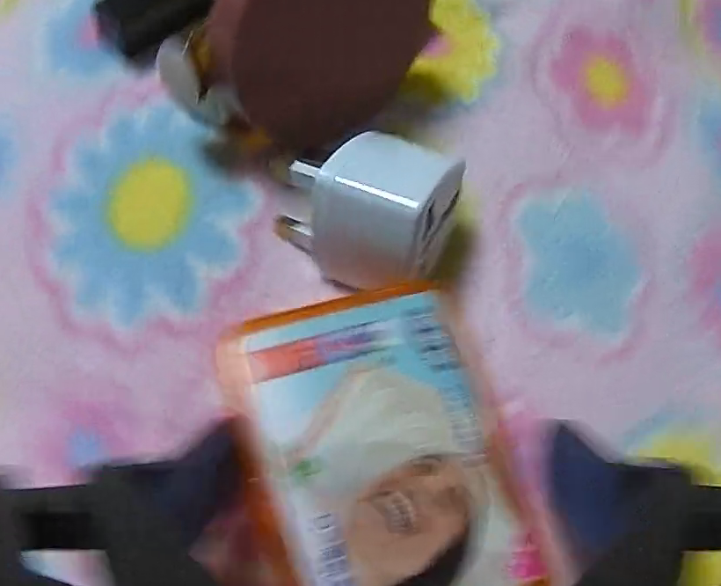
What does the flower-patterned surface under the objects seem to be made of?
Soft fabric

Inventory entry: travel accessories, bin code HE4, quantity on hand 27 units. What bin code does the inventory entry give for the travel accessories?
The bin code given is HE4.

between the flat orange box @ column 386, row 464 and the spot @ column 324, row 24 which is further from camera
The spot @ column 324, row 24.

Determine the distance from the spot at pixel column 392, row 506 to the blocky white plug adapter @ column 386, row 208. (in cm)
7 cm.

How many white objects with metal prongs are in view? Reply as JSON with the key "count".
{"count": 1}

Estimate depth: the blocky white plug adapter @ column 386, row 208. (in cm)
16 cm.

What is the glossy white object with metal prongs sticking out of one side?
It is a plug adapter.

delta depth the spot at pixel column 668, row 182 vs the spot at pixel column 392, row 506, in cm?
9 cm.

